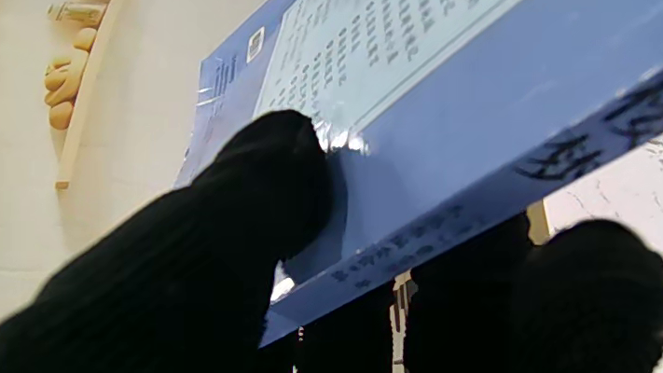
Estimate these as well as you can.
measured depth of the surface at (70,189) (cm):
63.1
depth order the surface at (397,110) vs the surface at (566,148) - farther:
surface at (397,110)
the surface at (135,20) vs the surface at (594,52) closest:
surface at (594,52)
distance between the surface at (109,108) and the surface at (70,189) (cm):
13.3
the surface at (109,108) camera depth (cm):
70.7
